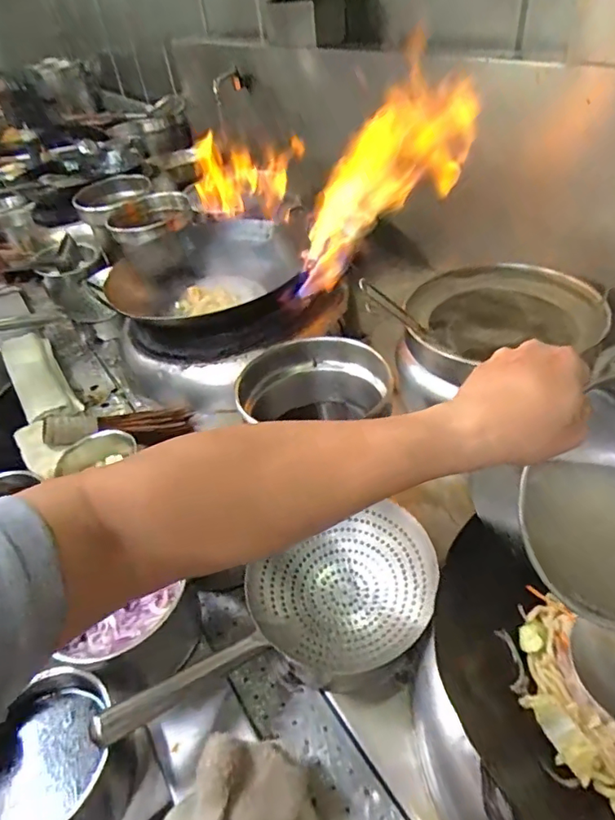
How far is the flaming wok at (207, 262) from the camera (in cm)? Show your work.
Edge pixels: (103, 289), (344, 289)
Real size ≈ 48.9 cm
Size in the image = 344 − 103 = 241 px
Focal length ≈ 530 px
Distance = focal length × real size ÷ size in the image = 530 × 48.9 ÷ 241 = 107.5 cm
